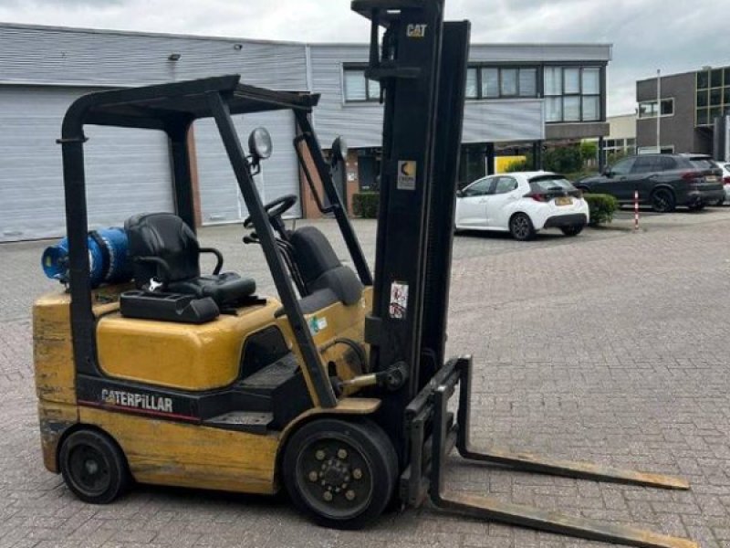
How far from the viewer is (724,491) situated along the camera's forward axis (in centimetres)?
404

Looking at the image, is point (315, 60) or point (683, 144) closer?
point (315, 60)

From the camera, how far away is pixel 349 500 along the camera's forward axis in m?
3.71

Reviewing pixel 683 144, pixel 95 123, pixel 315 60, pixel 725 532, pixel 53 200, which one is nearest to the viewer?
pixel 725 532

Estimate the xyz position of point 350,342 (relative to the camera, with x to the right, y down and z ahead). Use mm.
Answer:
(-80, 384, 4062)

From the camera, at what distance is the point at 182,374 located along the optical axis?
3893mm

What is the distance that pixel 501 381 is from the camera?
6.29 metres

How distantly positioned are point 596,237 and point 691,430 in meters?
12.8

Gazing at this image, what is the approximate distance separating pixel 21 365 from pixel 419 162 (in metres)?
5.57

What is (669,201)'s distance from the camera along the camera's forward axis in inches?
904

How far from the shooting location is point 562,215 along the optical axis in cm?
1673

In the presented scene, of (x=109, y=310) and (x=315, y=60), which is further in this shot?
(x=315, y=60)

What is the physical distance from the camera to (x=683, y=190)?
22500 millimetres

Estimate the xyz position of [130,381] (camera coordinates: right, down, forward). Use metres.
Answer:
(-1.32, 0.60, 4.03)

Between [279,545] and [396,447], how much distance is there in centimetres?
77

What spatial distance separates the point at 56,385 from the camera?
13.8 ft

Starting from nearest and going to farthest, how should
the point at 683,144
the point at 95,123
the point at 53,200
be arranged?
the point at 95,123, the point at 53,200, the point at 683,144

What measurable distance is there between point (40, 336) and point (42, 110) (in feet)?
58.3

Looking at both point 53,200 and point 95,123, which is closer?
point 95,123

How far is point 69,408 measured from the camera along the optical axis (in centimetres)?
418

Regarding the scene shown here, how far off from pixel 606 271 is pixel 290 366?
9127 millimetres

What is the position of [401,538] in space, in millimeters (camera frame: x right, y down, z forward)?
(181, 1329, 3619)

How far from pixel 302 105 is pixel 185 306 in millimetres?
1473
